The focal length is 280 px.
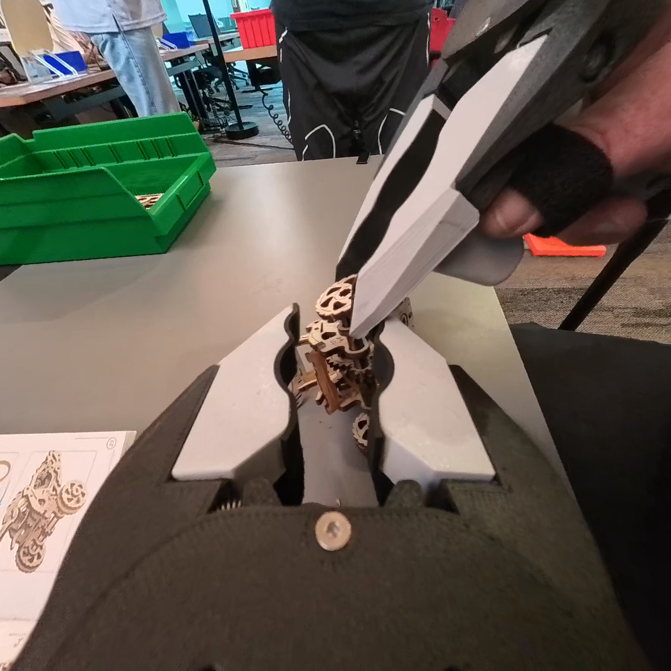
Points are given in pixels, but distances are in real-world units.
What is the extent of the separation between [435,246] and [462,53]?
0.261 feet

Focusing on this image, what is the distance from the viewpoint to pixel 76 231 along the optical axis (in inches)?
12.85

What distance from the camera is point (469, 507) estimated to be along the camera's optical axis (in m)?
0.06

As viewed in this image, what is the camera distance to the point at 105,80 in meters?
1.93

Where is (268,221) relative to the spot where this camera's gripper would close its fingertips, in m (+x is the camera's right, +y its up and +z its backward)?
(-0.090, 0.138, -0.228)

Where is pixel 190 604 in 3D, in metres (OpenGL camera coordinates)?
(-0.021, -0.039, -0.041)

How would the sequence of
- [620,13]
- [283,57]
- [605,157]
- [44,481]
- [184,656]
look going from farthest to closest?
[283,57] > [44,481] > [605,157] > [620,13] > [184,656]

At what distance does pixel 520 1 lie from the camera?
81 mm

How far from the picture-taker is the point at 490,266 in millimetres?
113

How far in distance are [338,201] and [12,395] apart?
39.7 centimetres

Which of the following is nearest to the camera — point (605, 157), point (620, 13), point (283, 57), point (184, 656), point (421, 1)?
point (184, 656)

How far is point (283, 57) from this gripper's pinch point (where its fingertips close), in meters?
1.05

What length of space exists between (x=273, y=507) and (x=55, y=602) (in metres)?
0.04

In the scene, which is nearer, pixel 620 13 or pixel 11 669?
pixel 11 669

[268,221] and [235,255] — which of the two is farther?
[268,221]

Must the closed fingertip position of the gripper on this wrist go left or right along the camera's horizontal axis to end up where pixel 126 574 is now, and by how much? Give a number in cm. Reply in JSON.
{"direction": "left", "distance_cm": 3.3}

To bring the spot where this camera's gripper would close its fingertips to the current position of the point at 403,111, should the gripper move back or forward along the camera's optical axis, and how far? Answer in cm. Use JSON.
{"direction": "forward", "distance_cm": 71.1}

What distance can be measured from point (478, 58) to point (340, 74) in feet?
3.06

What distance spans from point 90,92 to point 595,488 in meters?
2.89

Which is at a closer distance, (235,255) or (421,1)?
(235,255)

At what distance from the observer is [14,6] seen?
1.50 m

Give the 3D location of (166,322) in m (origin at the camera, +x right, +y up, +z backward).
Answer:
(-0.162, 0.012, -0.270)

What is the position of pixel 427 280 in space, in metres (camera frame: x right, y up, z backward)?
(0.088, 0.053, -0.270)

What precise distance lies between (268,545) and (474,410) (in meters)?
0.06

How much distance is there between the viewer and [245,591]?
0.139ft

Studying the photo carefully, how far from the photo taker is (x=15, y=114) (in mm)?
1533

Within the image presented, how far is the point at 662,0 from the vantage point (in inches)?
2.41
